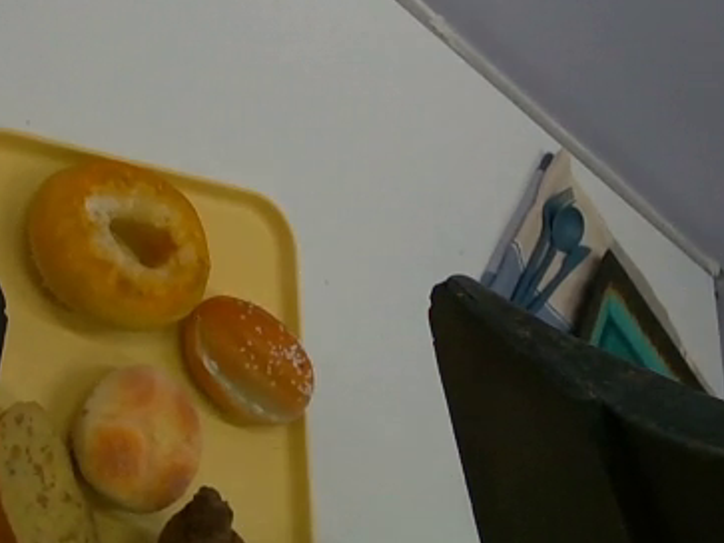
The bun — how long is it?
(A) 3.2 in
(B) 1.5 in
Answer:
A
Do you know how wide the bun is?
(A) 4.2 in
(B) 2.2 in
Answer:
B
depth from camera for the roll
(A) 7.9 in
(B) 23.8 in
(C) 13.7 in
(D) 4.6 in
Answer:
C
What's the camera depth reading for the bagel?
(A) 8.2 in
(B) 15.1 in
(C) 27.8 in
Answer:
B
